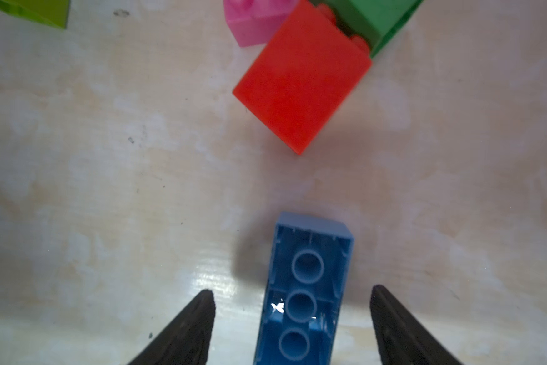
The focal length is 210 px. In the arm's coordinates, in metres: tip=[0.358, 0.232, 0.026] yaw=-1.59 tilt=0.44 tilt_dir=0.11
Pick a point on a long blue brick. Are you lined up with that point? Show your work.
Long blue brick: at (308, 270)
Spot straight below the gripper: (293, 300)
Error right in the image: about 0.007 m
Error up in the image: about 0.014 m
Image right, in the arm's axes = (cos(yaw), sin(yaw)) = (cos(-1.59), sin(-1.59)) = (-0.019, -1.000)
Image up, in the arm's axes = (-sin(yaw), cos(yaw)) = (1.000, -0.019)
Move = error right * image right + error up * image up = 0.007 * (-0.019, -1.000) + 0.014 * (1.000, -0.019) = (0.014, -0.007) m
Goal = tip + move = (0.358, 0.232) + (0.014, -0.007) = (0.372, 0.225) m
Distance to move = sqrt(0.014^2 + (-0.007)^2) = 0.016 m
Lined up (within 0.02 m)? 0.016 < 0.02, so yes
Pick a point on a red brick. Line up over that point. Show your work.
Red brick: at (302, 81)
Spot straight below the gripper: (293, 300)
Error right in the image: about 0.003 m
Error up in the image: about 0.083 m
Image right, in the arm's axes = (cos(yaw), sin(yaw)) = (cos(-1.59), sin(-1.59)) = (-0.019, -1.000)
Image up, in the arm's axes = (-sin(yaw), cos(yaw)) = (1.000, -0.019)
Move = error right * image right + error up * image up = 0.003 * (-0.019, -1.000) + 0.083 * (1.000, -0.019) = (0.083, -0.005) m
Goal = tip + move = (0.358, 0.232) + (0.083, -0.005) = (0.441, 0.227) m
Distance to move = sqrt(0.083^2 + (-0.005)^2) = 0.083 m
Lined up to begin with (within 0.02 m)? 0.083 >= 0.02, so no
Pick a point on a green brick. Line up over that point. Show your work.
Green brick: at (376, 19)
Spot straight below the gripper: (293, 300)
Error right in the image: about 0.029 m
Error up in the image: about 0.102 m
Image right, in the arm's axes = (cos(yaw), sin(yaw)) = (cos(-1.59), sin(-1.59)) = (-0.019, -1.000)
Image up, in the arm's axes = (-sin(yaw), cos(yaw)) = (1.000, -0.019)
Move = error right * image right + error up * image up = 0.029 * (-0.019, -1.000) + 0.102 * (1.000, -0.019) = (0.101, -0.031) m
Goal = tip + move = (0.358, 0.232) + (0.101, -0.031) = (0.459, 0.201) m
Distance to move = sqrt(0.101^2 + (-0.031)^2) = 0.106 m
Lined up to begin with (within 0.02 m)? 0.106 >= 0.02, so no
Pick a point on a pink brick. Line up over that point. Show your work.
Pink brick: at (256, 22)
Spot straight below the gripper: (293, 300)
Error right in the image: about -0.015 m
Error up in the image: about 0.111 m
Image right, in the arm's axes = (cos(yaw), sin(yaw)) = (cos(-1.59), sin(-1.59)) = (-0.019, -1.000)
Image up, in the arm's axes = (-sin(yaw), cos(yaw)) = (1.000, -0.019)
Move = error right * image right + error up * image up = -0.015 * (-0.019, -1.000) + 0.111 * (1.000, -0.019) = (0.111, 0.013) m
Goal = tip + move = (0.358, 0.232) + (0.111, 0.013) = (0.469, 0.245) m
Distance to move = sqrt(0.111^2 + 0.013^2) = 0.112 m
Lined up to begin with (within 0.02 m)? 0.112 >= 0.02, so no
